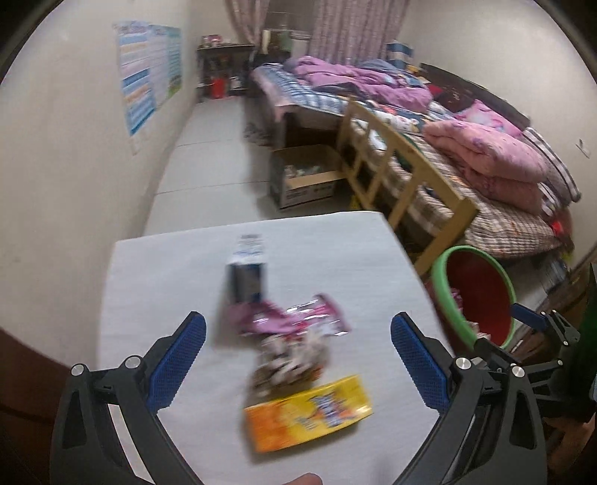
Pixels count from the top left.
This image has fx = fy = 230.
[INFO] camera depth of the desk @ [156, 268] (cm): 32.4
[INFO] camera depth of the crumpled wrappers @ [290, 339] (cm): 24.6
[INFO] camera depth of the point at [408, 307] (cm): 33.8
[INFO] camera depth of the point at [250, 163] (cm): 133.9
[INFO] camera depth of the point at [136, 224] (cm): 86.4
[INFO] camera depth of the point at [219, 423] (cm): 20.7
